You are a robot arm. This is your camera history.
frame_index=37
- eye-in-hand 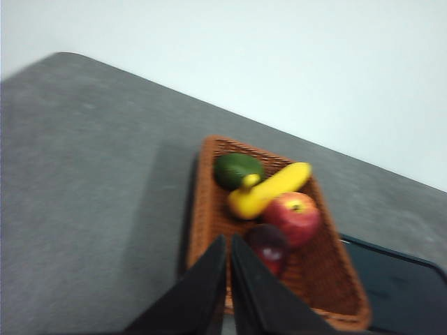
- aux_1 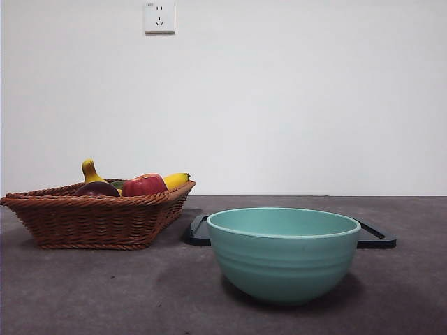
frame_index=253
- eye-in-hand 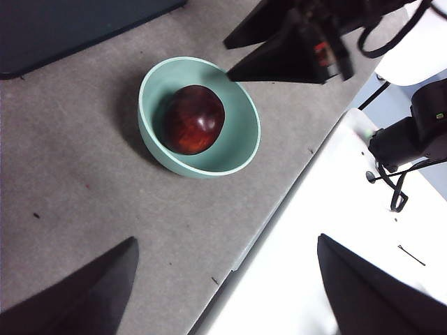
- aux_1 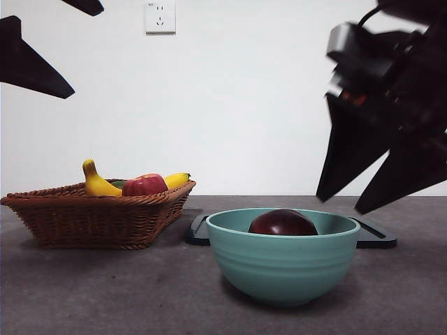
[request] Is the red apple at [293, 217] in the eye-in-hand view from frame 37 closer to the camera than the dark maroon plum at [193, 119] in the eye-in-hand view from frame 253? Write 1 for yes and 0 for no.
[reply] 0
